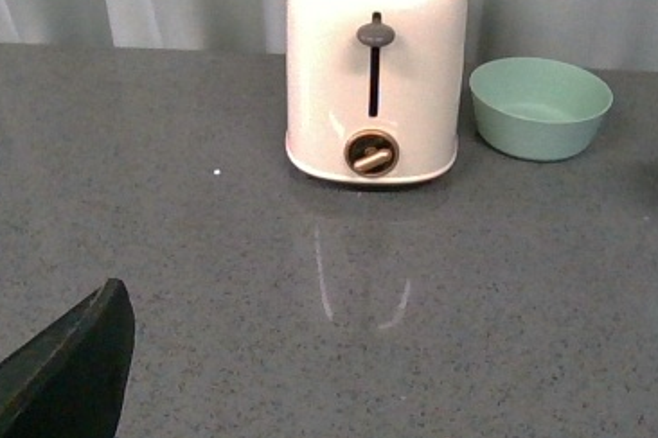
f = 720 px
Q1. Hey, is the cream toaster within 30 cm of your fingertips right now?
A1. no

